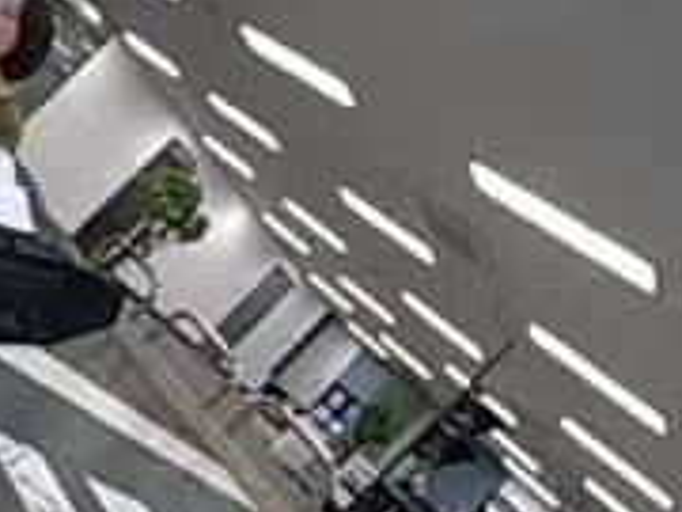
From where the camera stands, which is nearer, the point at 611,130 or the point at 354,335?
the point at 611,130

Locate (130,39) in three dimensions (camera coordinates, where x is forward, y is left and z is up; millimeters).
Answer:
(7776, 2067, 2120)

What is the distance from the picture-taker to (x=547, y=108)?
12.996ft

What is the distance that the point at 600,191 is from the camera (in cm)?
421.4

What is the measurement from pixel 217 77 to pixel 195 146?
73.7 centimetres

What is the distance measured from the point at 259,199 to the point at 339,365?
1896 mm

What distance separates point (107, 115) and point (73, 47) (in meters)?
0.73

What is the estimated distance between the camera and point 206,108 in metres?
7.89

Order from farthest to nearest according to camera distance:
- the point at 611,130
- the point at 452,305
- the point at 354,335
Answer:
the point at 354,335 → the point at 452,305 → the point at 611,130

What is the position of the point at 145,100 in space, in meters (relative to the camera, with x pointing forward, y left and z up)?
(7.821, 1.916, 1.523)

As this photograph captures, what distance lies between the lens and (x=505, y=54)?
3.85 metres

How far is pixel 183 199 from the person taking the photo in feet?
25.15

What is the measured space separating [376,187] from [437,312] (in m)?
1.61

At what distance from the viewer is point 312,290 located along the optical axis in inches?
340.27

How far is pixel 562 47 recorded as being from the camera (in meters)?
3.46

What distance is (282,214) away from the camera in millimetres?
8421

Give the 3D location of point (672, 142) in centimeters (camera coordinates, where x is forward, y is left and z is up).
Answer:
(341.9, -131.6, 46.4)

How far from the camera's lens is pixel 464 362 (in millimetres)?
8286

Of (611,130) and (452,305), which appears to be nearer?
(611,130)

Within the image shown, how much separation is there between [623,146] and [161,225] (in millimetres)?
4849

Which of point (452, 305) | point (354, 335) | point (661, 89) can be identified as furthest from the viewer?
point (354, 335)

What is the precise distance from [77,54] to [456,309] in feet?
14.04
